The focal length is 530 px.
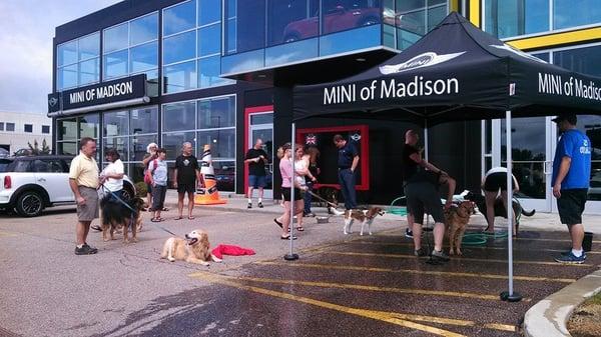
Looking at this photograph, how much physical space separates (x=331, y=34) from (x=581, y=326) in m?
10.2

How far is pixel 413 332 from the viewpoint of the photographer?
14.8 feet

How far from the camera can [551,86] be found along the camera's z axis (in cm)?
586

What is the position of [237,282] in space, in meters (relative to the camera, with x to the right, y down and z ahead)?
(-0.75, 1.38, 6.42)

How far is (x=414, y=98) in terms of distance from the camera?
609 cm

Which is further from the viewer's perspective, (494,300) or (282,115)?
(282,115)

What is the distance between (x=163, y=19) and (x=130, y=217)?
15125 mm

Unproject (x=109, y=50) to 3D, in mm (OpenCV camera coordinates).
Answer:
(-9121, -5650, 25469)

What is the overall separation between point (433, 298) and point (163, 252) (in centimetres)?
413

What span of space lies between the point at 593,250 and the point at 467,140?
21.1 feet

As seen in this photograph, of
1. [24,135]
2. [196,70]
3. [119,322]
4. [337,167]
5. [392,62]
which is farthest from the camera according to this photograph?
[24,135]

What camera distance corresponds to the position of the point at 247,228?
428 inches

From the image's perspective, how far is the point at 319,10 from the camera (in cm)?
1378

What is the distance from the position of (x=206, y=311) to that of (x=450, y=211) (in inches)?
151

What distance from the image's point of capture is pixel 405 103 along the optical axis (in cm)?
621

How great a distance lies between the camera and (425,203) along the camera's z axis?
279 inches

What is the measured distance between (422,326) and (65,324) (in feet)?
10.7

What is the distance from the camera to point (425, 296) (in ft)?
18.3

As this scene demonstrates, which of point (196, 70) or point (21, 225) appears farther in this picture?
point (196, 70)

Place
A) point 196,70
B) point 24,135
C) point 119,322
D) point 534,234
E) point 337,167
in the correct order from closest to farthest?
point 119,322 < point 534,234 < point 337,167 < point 196,70 < point 24,135

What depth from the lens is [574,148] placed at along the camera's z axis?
264 inches

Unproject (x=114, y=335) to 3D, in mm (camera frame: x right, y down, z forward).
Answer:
(-1616, 1454, 4633)
